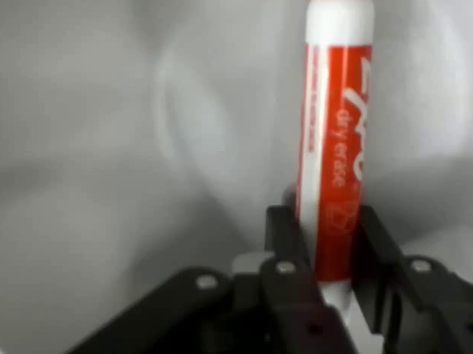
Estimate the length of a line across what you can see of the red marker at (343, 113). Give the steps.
Real span: about 1.6 cm
Edge pixels: (302, 112), (366, 115)
Span in pixels = sqrt((366 - 302)^2 + (115 - 112)^2) = 64 px
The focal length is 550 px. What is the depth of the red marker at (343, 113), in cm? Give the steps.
Depth = focal length * real span / span in pixels = 550 * 1.6 / 64 = 13.8 cm
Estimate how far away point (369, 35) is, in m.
0.139
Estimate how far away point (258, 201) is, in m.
0.176
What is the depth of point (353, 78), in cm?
13.9
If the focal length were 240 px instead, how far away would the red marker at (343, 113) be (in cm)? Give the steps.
Depth = focal length * real span / span in pixels = 240 * 1.6 / 64 = 6.0 cm
